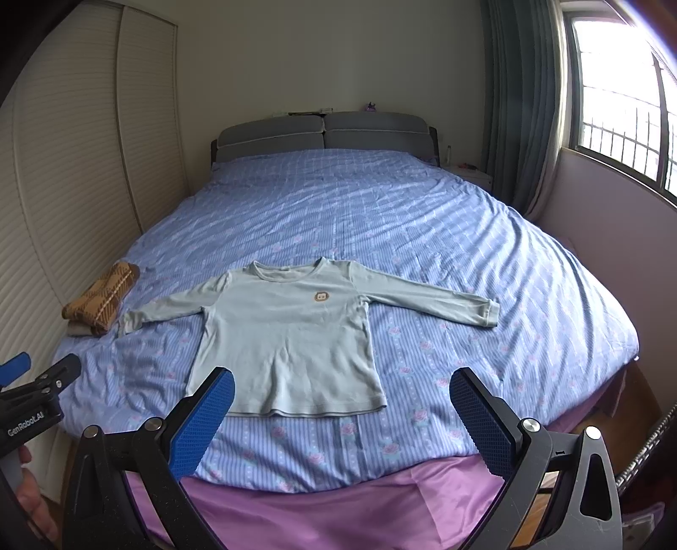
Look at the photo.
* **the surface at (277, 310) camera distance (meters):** 0.512
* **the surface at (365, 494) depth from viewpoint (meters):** 0.258
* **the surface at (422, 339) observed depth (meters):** 0.454
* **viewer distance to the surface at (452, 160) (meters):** 2.180
